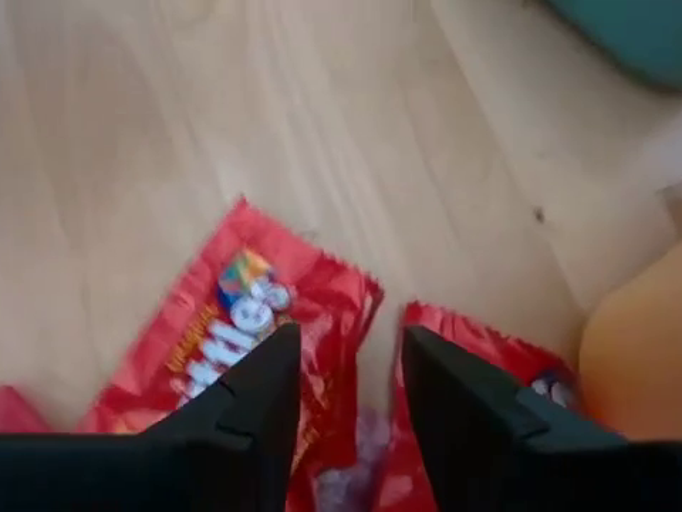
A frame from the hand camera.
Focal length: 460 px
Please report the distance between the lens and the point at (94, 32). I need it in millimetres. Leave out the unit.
147
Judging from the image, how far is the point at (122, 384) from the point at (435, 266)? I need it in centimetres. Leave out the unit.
9.5
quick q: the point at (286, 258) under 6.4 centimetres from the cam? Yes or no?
no
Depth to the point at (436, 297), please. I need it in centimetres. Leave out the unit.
14.2
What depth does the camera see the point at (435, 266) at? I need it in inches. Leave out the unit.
5.7
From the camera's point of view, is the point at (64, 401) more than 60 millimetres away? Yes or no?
yes
